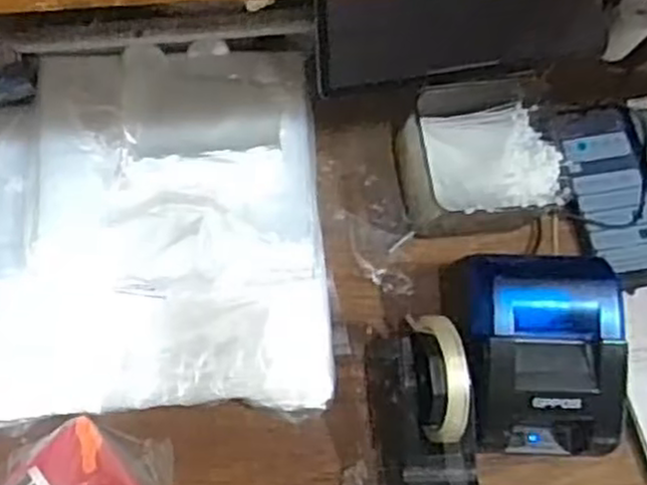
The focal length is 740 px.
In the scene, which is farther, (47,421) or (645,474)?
(645,474)

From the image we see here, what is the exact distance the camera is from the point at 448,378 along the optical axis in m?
0.580

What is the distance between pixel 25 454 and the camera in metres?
0.533

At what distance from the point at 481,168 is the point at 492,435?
223 millimetres

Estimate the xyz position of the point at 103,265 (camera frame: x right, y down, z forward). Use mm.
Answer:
(-185, 20, 602)

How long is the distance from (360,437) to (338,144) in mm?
284

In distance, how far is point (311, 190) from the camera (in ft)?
2.188

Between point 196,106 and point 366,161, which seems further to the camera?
point 366,161

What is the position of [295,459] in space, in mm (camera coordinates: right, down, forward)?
(-27, 184, 640)

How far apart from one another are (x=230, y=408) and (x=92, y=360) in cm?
12.8

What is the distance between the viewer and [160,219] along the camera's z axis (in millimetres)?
606

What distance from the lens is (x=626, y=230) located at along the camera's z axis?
2.502 feet

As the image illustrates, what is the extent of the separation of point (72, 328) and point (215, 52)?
11.43 inches

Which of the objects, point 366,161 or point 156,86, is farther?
point 366,161

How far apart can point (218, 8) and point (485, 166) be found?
0.877ft

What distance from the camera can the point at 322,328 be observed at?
646 millimetres

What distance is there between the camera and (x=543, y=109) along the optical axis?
70.6 cm

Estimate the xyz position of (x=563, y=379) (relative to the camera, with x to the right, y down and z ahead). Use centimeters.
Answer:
(17.7, 10.6, 63.7)

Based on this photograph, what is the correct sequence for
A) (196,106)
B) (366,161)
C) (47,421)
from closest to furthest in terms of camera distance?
(47,421)
(196,106)
(366,161)

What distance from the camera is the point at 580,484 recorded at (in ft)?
2.283

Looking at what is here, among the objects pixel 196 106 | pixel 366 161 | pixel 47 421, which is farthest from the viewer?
pixel 366 161

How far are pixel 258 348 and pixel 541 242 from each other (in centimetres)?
29.1

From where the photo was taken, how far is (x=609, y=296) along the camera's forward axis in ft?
2.121
